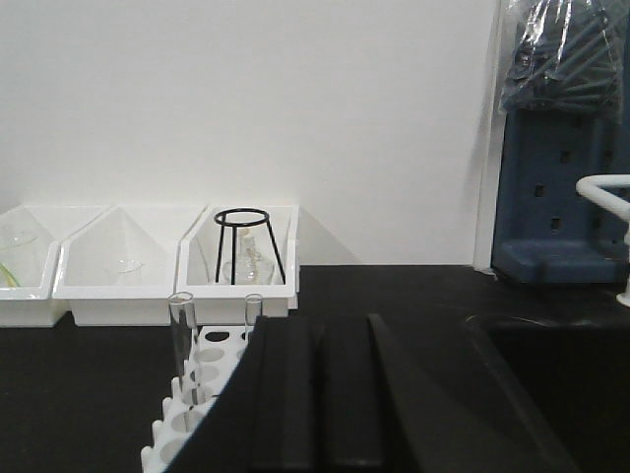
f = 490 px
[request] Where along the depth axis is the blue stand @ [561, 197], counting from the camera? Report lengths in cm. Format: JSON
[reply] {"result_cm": 81.5}
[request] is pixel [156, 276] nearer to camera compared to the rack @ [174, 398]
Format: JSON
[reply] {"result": false}
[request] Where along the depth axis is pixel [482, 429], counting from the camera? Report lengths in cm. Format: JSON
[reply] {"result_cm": 7.3}
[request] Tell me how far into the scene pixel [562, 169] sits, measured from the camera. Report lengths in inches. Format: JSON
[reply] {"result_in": 31.5}
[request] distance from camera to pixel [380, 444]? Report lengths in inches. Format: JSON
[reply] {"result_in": 3.0}
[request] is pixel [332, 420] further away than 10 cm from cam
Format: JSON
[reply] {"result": false}
